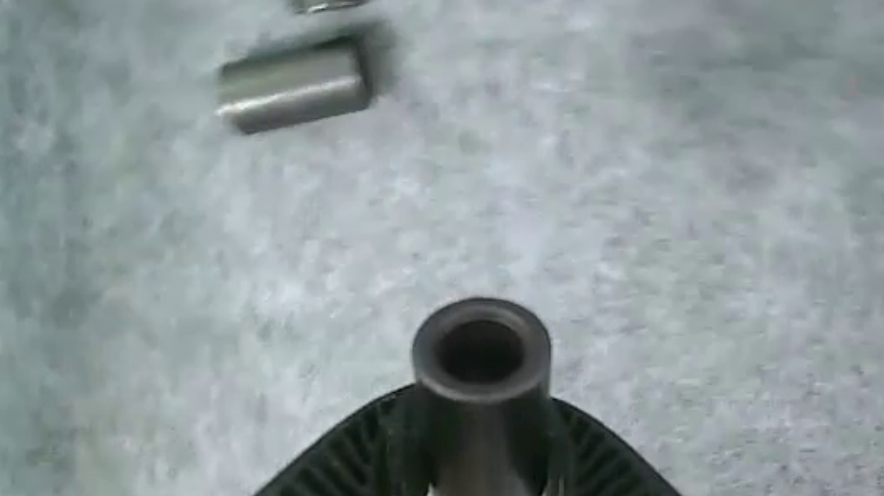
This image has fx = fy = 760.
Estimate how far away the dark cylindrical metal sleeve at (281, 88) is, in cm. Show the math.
Real size ≈ 3.6 cm
Opposite edges: (220, 101), (365, 71)
Size in pixels = sqrt((365 - 220)^2 + (101 - 71)^2) = 148 px
Distance from the camera = focal length * real size / size in pixels = 760 * 3.6 / 148 = 18.5 cm
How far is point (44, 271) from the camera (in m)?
0.22
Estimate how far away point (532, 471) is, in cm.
11.5
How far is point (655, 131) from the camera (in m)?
0.20
